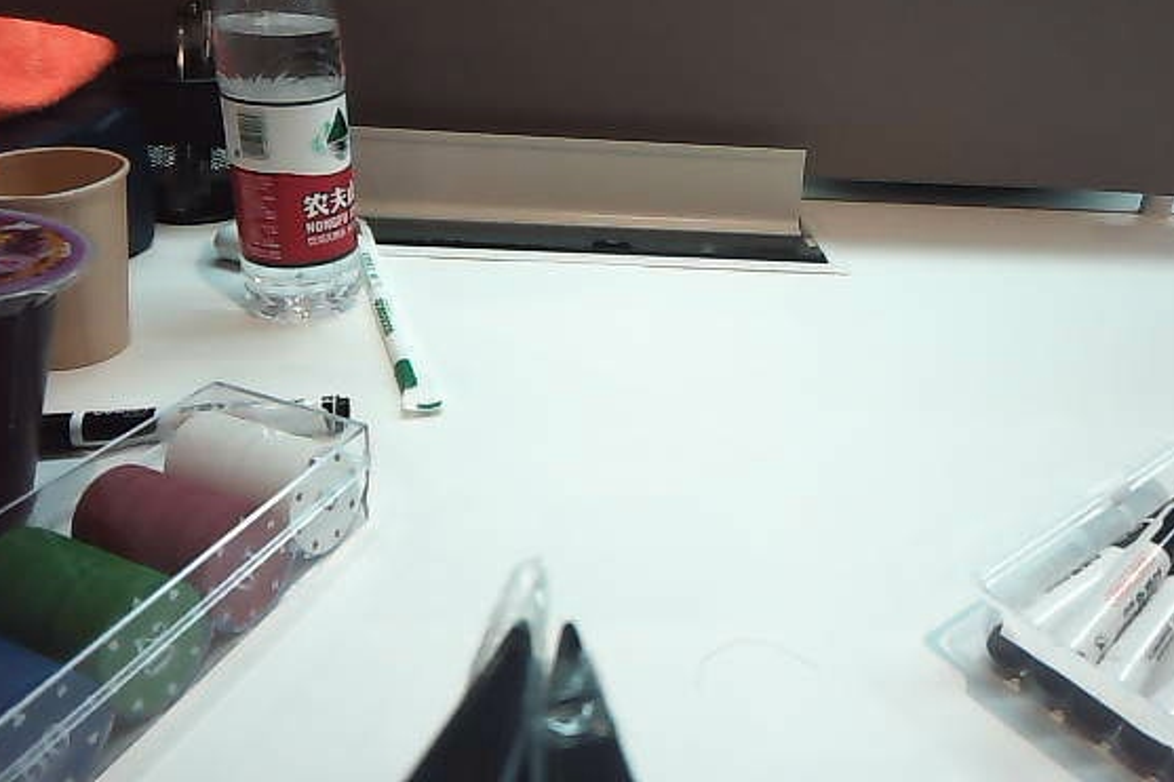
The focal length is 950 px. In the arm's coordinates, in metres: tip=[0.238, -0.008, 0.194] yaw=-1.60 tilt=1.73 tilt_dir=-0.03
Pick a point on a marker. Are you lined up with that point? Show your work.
Marker: at (416, 393)
Going straight down, the gripper lands: below the picture
Gap right in the picture ≈ -0.091 m
Gap up in the picture ≈ 0.334 m
Picture right, in the arm's axes = (cos(yaw), sin(yaw)) = (cos(-1.60), sin(-1.60)) = (-0.029, -1.000)
Picture up, in the arm's axes = (-sin(yaw), cos(yaw)) = (1.000, -0.029)
Move = gap right × picture right + gap up × picture up = -0.091 × (-0.029, -1.000) + 0.334 × (1.000, -0.029) = (0.337, 0.081) m
Goal = tip + move = (0.238, -0.008) + (0.337, 0.081) = (0.575, 0.073) m
Length of the move = √(0.337² + 0.081²) = 0.347 m
Lined up (within 0.02 m)? 0.347 ≥ 0.02, so no
